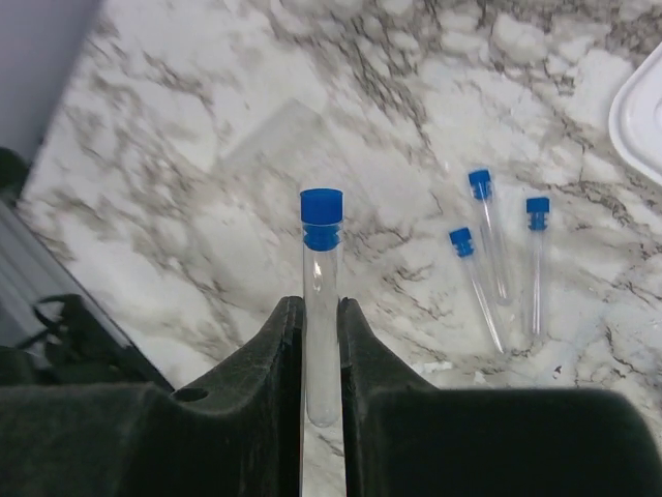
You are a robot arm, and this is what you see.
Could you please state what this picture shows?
The picture shows a dark gripper holding a blue-capped clear tube over a marble-patterned surface on which similar tubes are lying.
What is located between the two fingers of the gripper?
A clear tube with a blue cap
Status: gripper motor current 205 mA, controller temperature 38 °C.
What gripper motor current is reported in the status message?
205 mA
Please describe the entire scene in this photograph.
A dark gripper holds a clear tube with a blue cap above a white marble-patterned surface. Three similar blue-capped tubes lie on the surface to the right, and part of a white object with a rounded edge is visible at the right side. Blurred grey and black structures appear along the left side.
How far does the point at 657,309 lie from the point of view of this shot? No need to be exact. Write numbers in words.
Twenty-four centimetres
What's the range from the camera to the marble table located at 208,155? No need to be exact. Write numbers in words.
Thirty-eight centimetres
